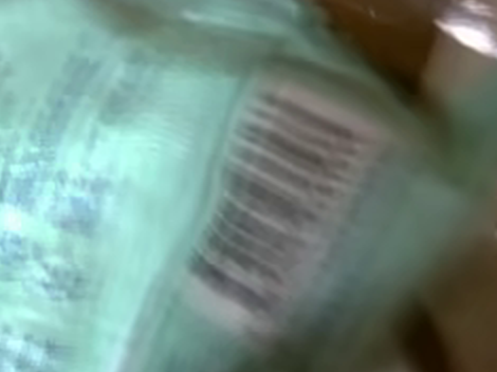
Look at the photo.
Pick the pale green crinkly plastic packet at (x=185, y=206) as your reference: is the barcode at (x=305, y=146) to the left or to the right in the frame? right
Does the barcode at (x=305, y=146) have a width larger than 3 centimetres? no
